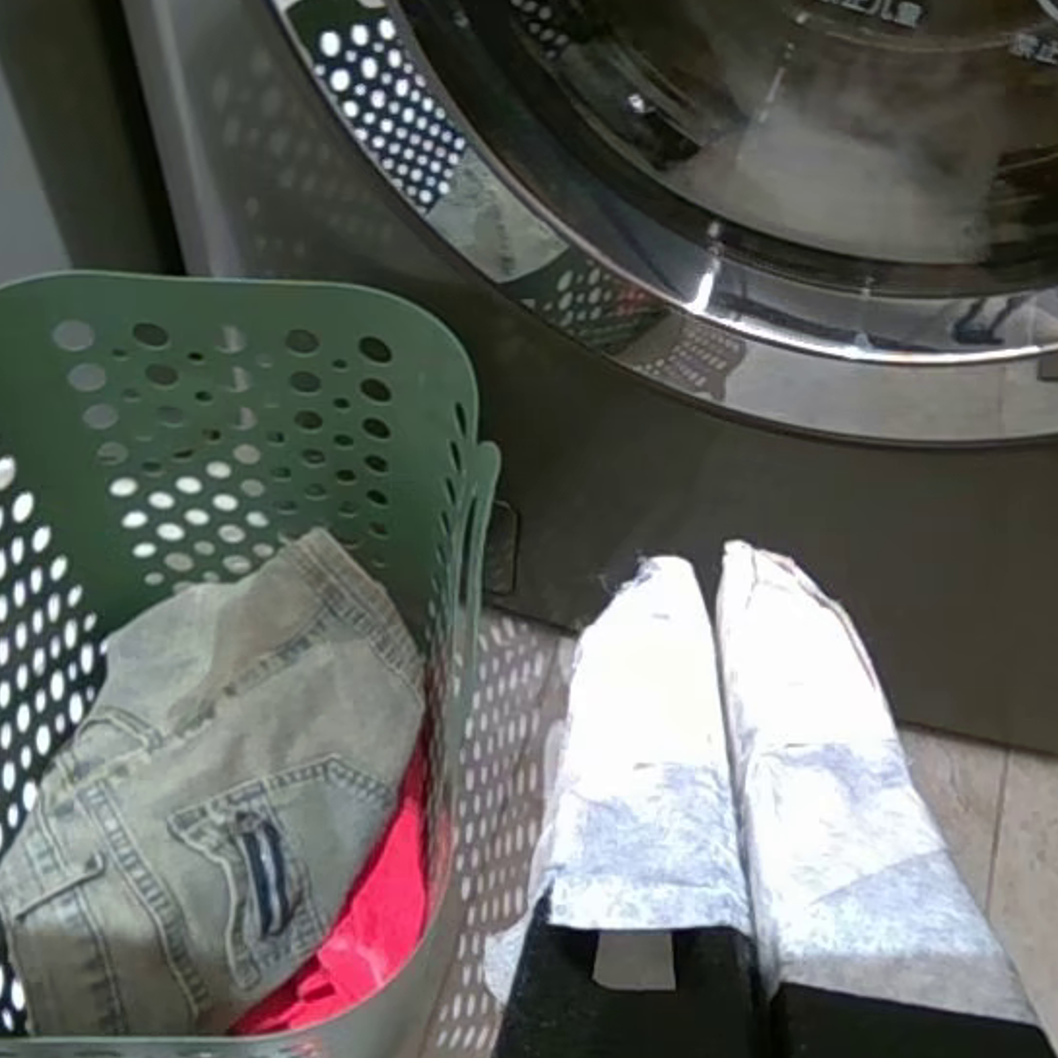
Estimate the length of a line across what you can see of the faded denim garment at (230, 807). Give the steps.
Real size ≈ 17.6 cm
Opposite edges: (78, 731), (358, 871)
Apparent size = √((358 − 78)² + (871 − 731)²) = 313 px
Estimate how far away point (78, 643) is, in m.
0.780
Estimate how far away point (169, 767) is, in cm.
67.0
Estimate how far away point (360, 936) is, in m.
0.683
